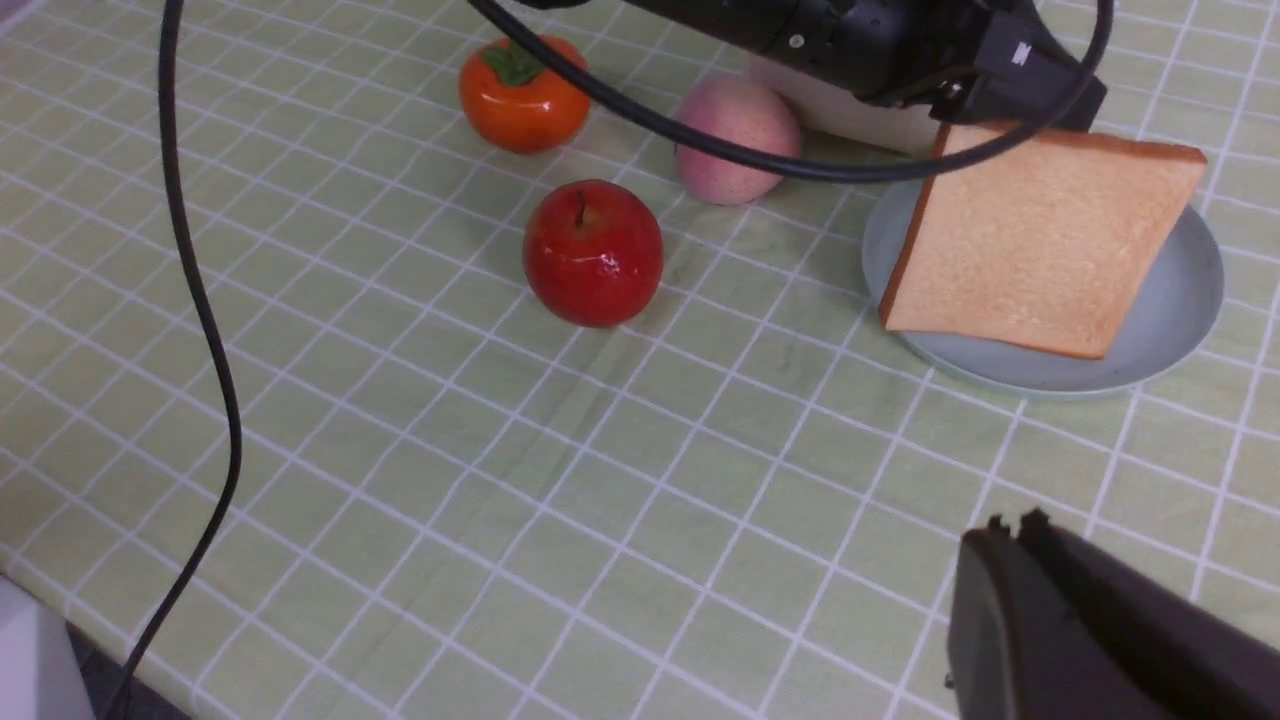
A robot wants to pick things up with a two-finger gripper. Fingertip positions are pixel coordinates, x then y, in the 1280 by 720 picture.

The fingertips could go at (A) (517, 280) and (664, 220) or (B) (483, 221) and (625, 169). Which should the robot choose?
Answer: A

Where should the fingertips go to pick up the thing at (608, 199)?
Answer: [[515, 274], [670, 232]]

